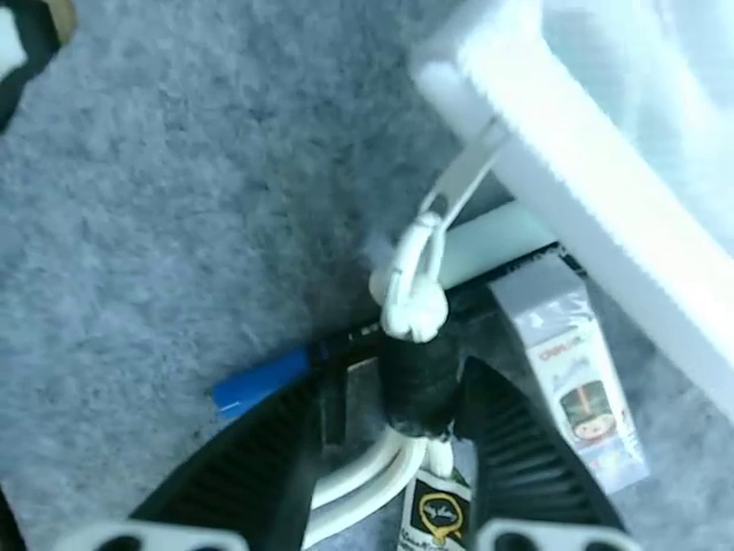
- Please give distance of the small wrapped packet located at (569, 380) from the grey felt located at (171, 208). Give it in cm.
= 9.4
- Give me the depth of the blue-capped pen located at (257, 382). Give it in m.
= 0.124
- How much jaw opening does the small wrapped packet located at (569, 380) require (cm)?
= 1.6
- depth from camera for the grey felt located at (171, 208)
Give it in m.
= 0.115
